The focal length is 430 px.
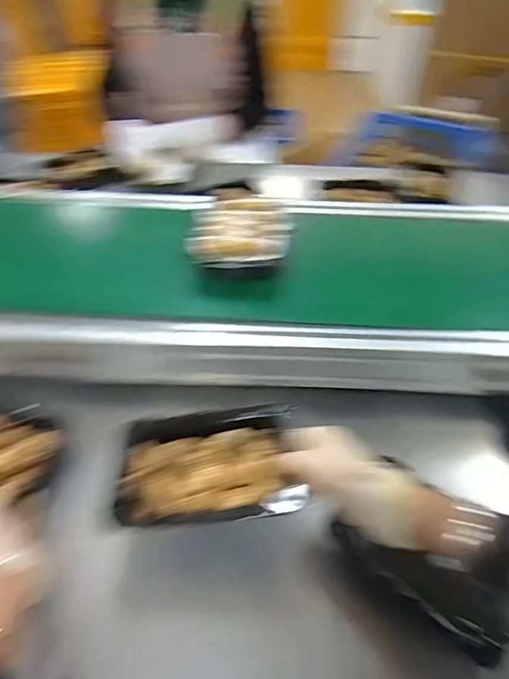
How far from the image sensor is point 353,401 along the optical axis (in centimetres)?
67.0

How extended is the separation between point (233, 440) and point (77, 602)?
0.682ft

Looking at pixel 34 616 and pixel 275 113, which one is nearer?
pixel 34 616

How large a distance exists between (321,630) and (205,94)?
1240 mm

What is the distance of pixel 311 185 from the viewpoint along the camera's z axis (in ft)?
3.217

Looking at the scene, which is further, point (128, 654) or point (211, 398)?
point (211, 398)

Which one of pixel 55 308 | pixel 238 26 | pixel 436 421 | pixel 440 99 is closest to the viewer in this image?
pixel 436 421

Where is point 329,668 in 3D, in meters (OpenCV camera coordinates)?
(0.074, 0.328, 0.432)

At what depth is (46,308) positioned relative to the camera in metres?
0.852

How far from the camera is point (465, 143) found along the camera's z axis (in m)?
1.494

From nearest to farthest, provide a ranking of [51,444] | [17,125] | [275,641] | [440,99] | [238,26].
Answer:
[275,641]
[51,444]
[238,26]
[17,125]
[440,99]

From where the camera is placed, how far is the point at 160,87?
46.27 inches

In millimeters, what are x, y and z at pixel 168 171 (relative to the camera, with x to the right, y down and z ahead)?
(-192, -376, 972)

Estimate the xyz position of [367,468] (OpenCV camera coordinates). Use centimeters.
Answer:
(9.6, 11.0, 37.0)

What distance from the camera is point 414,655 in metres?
0.422

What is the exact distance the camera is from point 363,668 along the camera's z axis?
428 millimetres

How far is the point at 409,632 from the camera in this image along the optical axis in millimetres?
430

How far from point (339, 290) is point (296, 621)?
64.7 cm

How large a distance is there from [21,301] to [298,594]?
0.693 metres

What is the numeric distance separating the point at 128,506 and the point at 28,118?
4.897ft

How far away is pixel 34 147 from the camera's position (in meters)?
1.485

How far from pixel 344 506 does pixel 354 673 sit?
193mm

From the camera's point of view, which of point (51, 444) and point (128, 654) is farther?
point (51, 444)
